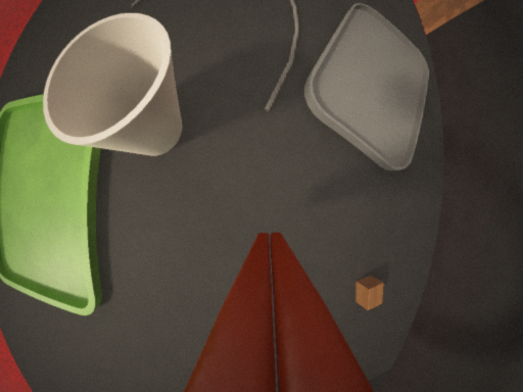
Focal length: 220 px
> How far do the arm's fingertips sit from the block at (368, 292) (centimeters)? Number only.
13.6
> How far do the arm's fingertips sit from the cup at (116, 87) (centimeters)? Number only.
15.0
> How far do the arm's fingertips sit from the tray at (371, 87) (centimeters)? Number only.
20.8
